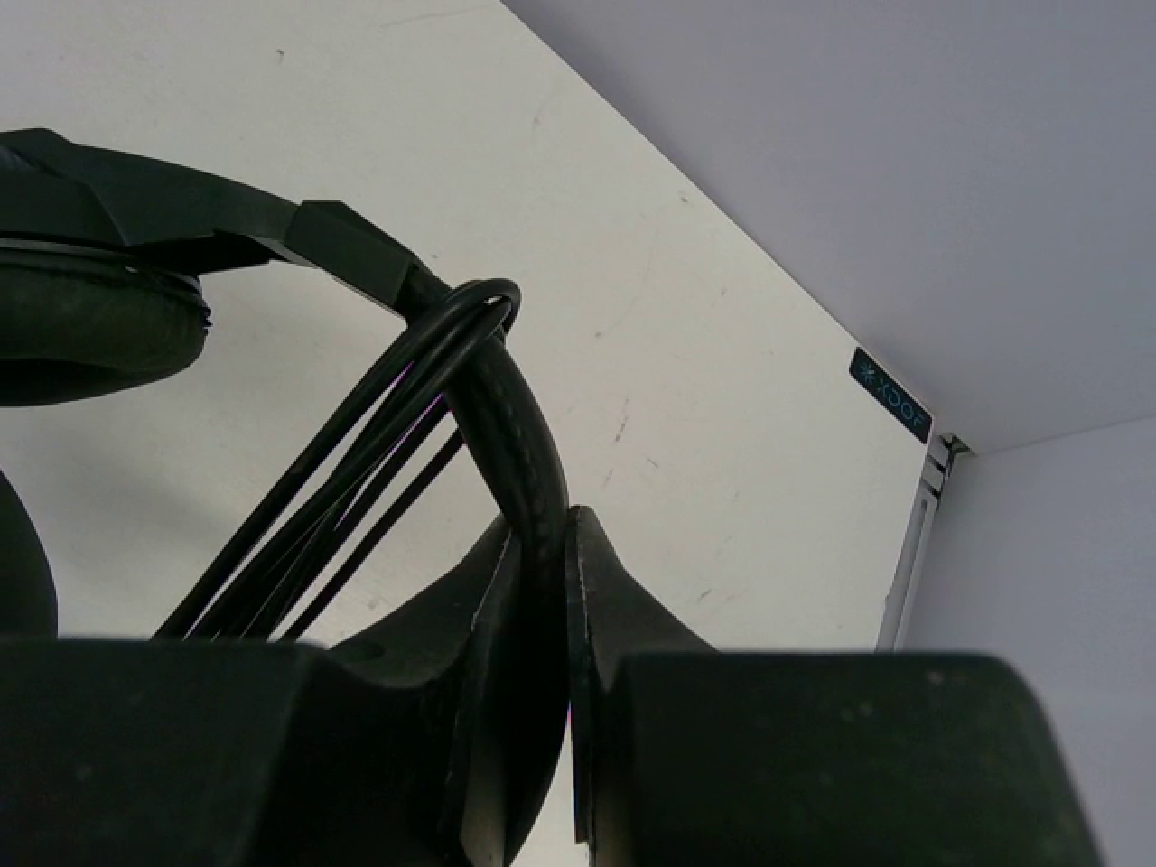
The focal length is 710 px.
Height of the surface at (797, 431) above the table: 0.0 cm
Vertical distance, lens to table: 40.0 cm
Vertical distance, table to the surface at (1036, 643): 8.0 cm
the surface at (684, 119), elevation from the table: 2.9 cm
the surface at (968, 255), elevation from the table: 12.0 cm
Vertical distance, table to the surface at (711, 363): 0.0 cm
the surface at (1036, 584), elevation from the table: 7.3 cm
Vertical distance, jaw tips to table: 26.6 cm
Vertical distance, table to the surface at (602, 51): 2.1 cm
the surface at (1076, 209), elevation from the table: 19.4 cm
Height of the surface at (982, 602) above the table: 3.3 cm
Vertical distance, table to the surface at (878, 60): 16.1 cm
